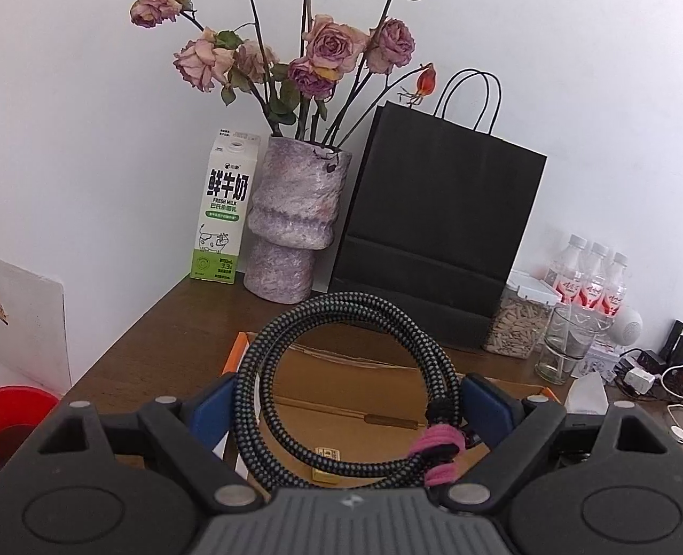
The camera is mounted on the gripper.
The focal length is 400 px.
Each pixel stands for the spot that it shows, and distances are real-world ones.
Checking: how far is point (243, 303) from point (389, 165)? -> The actual distance between point (243, 303) and point (389, 165) is close to 11.4 in.
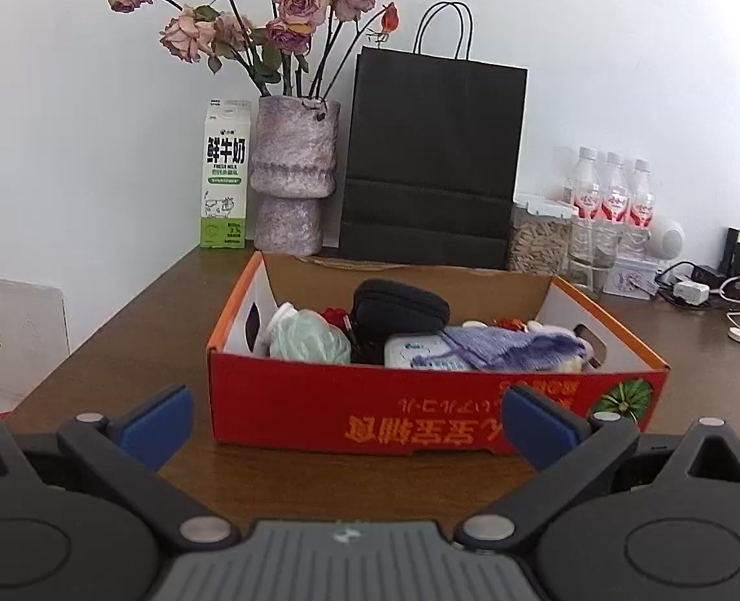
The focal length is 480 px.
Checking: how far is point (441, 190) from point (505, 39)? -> The actual distance between point (441, 190) and point (505, 39) is close to 12.1 in.
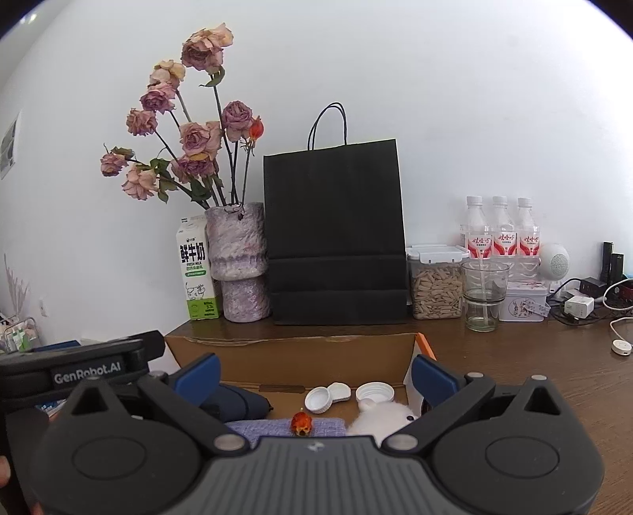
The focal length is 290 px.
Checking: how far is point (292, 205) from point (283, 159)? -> The actual distance between point (292, 205) and point (283, 159) is close to 3.7 in.
